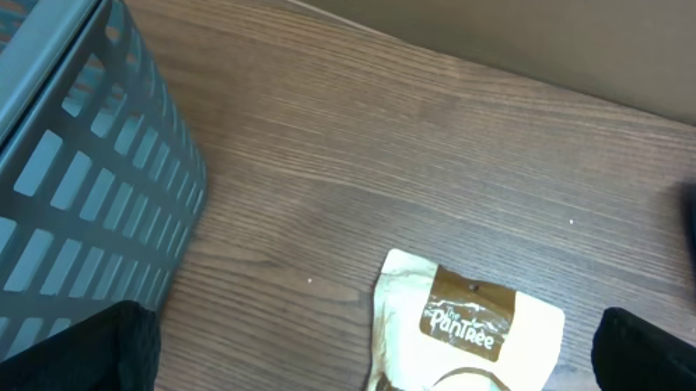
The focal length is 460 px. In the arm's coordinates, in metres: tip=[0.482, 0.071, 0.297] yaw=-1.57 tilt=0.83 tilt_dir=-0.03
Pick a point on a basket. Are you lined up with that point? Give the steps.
Basket: pixel (63, 166)
Going straight down, the gripper lands at: (357, 343)
Offset right in the picture ≈ -0.125 m
Offset up in the picture ≈ 0.064 m
Picture right, in the arm's axes = (cos(yaw), sin(yaw)) = (cos(-1.57), sin(-1.57)) = (0.001, -1.000)
Picture up, in the arm's axes = (-sin(yaw), cos(yaw)) = (1.000, 0.001)
Move = offset right × picture right + offset up × picture up = -0.125 × (0.001, -1.000) + 0.064 × (1.000, 0.001) = (0.064, 0.125) m
Goal = tip + move = (0.482, 0.071) + (0.064, 0.125) = (0.546, 0.196) m
Length of the move = √(0.064² + 0.125²) = 0.140 m
Lined up (within 0.02 m)? 0.140 ≥ 0.02, so no
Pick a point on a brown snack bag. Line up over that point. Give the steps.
Brown snack bag: pixel (468, 335)
Going straight down, the gripper lands at: (357, 343)
Offset right in the picture ≈ 0.086 m
Offset up in the picture ≈ 0.006 m
Picture right, in the arm's axes = (cos(yaw), sin(yaw)) = (cos(-1.57), sin(-1.57)) = (0.001, -1.000)
Picture up, in the arm's axes = (-sin(yaw), cos(yaw)) = (1.000, 0.001)
Move = offset right × picture right + offset up × picture up = 0.086 × (0.001, -1.000) + 0.006 × (1.000, 0.001) = (0.006, -0.086) m
Goal = tip + move = (0.482, 0.071) + (0.006, -0.086) = (0.488, -0.015) m
Length of the move = √(0.006² + (-0.086)²) = 0.086 m
Lined up already (within 0.02 m)? 0.086 ≥ 0.02, so no
